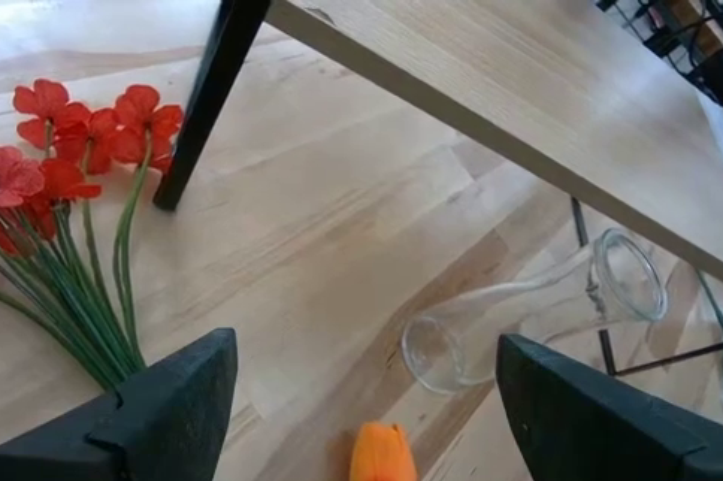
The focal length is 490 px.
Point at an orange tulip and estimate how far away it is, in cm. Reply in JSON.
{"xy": [381, 463], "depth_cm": 25.0}
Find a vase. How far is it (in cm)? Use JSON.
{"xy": [601, 290], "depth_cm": 23.6}
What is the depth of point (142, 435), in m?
0.06
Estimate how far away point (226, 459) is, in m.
0.24
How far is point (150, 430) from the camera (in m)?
0.07
